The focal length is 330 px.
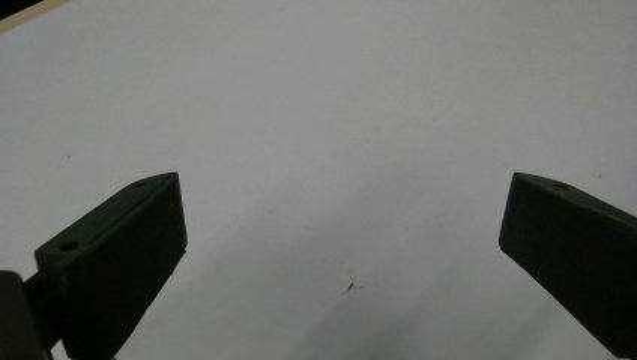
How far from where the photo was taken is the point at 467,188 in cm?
16.8

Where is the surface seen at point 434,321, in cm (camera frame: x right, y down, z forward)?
(4.9, 6.0, 13.8)

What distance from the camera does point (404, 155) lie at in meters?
0.18

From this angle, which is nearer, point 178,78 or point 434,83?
point 434,83

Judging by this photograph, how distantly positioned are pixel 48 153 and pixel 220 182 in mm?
130

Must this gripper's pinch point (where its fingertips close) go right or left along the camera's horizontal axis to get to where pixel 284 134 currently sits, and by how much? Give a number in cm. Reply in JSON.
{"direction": "left", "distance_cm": 3.1}

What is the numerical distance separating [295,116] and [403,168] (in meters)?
0.08

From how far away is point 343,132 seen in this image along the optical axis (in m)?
0.20

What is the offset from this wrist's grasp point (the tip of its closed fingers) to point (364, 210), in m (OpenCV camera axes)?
(0.014, 0.014, 0.057)

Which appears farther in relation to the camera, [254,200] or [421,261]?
[254,200]

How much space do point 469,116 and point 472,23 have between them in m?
0.09

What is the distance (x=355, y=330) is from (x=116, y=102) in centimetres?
22.7

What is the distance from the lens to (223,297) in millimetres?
154

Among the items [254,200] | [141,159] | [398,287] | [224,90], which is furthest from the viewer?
[224,90]

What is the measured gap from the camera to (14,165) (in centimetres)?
21.6

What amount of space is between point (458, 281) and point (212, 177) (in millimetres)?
141

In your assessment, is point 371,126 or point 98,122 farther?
point 98,122

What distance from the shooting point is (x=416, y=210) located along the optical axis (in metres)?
0.17

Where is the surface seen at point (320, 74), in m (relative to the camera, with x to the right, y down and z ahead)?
(0.001, -0.074, 0.227)

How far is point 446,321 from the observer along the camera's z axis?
137 mm

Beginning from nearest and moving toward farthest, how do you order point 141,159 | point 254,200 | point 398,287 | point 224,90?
point 398,287 < point 254,200 < point 141,159 < point 224,90

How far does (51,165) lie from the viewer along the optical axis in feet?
0.70

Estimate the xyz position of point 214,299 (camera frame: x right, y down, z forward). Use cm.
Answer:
(-5.0, 5.7, 15.4)

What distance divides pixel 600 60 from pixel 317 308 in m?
0.23

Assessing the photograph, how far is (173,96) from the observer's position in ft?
0.77

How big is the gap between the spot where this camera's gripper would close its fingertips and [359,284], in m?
0.06

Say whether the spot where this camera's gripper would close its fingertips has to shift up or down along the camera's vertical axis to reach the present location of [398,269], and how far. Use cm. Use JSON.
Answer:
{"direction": "down", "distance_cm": 3.9}
